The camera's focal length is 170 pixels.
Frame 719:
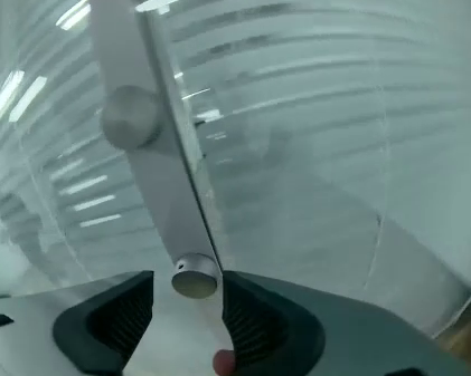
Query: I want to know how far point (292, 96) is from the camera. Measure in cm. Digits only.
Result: 12.4
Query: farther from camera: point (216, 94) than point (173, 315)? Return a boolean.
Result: False
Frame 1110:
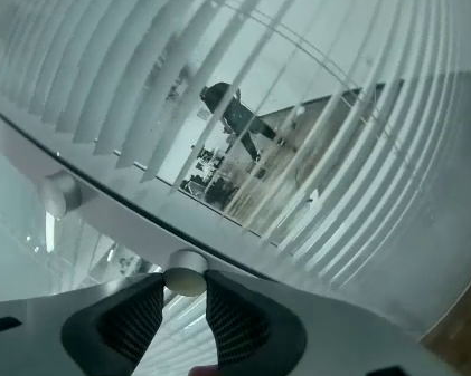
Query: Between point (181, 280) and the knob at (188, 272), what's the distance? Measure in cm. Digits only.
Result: 0.8
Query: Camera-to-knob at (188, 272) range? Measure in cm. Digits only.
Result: 9.7
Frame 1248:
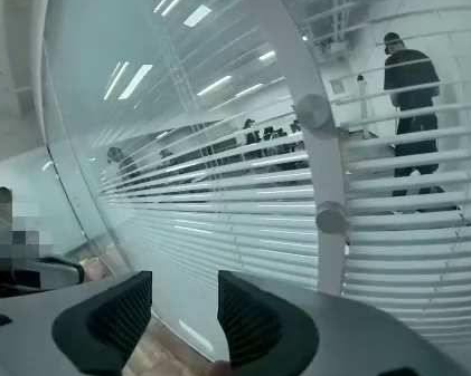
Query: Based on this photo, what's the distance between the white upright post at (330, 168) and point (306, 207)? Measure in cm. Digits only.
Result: 5.7
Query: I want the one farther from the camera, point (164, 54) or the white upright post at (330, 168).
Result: point (164, 54)
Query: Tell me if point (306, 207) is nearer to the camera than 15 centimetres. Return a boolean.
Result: False
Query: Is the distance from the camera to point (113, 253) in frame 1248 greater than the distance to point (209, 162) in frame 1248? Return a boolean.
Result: True
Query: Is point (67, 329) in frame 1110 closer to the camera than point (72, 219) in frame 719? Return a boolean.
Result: True
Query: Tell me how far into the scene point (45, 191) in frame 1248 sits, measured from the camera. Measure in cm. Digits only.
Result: 213.9
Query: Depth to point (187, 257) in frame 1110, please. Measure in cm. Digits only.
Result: 10.1
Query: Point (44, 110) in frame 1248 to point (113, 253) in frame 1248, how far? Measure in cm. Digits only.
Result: 207.7
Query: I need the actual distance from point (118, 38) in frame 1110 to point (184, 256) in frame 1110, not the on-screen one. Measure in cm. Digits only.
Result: 16.1
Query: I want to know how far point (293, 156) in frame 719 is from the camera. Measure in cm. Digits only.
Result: 13.9
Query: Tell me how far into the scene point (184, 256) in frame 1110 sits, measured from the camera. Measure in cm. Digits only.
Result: 10.2
